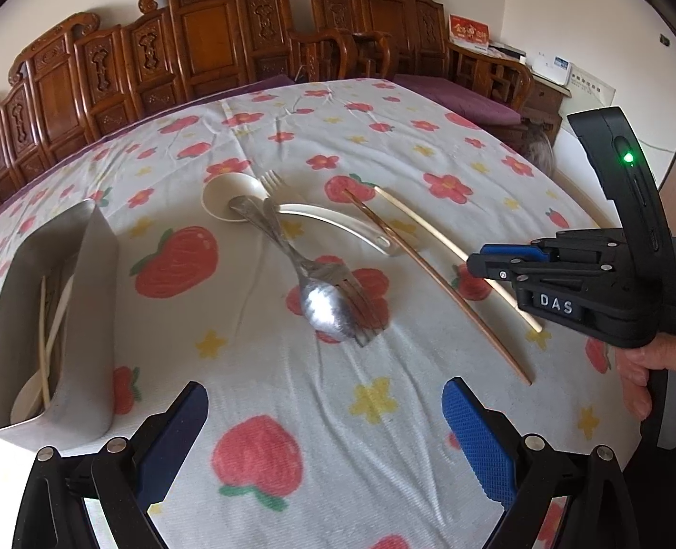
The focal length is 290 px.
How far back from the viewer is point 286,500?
113mm

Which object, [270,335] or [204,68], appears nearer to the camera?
[270,335]

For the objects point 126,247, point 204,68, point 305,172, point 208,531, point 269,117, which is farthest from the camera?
point 204,68

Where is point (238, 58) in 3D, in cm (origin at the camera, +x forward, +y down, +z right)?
(90.3, -89.3, -38.5)

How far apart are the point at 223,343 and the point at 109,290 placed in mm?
118

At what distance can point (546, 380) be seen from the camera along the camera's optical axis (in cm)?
15.4

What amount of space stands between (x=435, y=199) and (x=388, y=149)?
0.355ft

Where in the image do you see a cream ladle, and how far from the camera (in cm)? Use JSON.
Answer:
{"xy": [230, 196], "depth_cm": 24.8}

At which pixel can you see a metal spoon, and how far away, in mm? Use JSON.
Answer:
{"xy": [326, 304], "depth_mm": 170}

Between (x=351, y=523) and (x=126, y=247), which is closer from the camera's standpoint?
(x=351, y=523)

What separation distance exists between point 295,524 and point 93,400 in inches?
5.28

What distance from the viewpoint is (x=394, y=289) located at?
199 millimetres

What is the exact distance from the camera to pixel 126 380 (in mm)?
147

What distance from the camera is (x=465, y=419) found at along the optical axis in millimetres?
85

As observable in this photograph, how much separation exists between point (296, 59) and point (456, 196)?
1075mm

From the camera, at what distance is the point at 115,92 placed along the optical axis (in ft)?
2.45

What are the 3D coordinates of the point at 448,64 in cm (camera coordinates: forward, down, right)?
(114.9, -109.6, 57.4)

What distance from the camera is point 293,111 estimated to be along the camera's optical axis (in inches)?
16.84

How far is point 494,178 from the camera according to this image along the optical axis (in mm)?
311

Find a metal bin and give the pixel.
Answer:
(54, 310)
